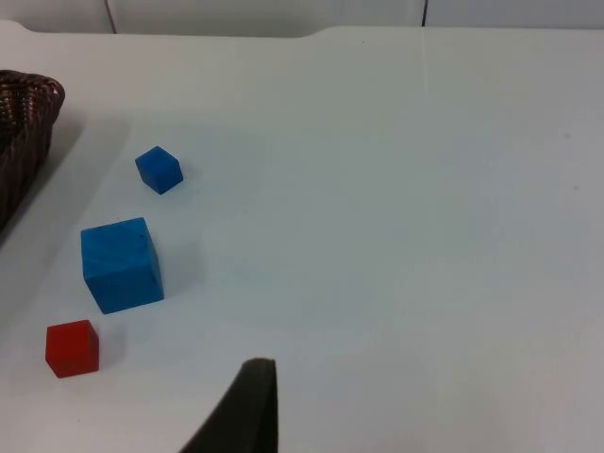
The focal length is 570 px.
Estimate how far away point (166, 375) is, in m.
0.425
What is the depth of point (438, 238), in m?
0.505
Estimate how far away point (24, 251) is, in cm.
50.5
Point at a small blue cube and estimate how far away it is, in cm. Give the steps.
Pixel: (159, 170)
Edges: (148, 151), (172, 188)
Size in the image = sqrt((172 - 148)**2 + (188 - 151)**2) = 44 px
True size ~ 4.0 cm
Depth = focal length * true size / size in the image = 570 * 4.0 / 44 = 51.8 cm
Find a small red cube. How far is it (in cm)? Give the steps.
Pixel: (72, 348)
Edges: (67, 322), (76, 374)
Size in the image = sqrt((76 - 67)**2 + (374 - 322)**2) = 53 px
True size ~ 3.9 cm
Depth = focal length * true size / size in the image = 570 * 3.9 / 53 = 41.9 cm
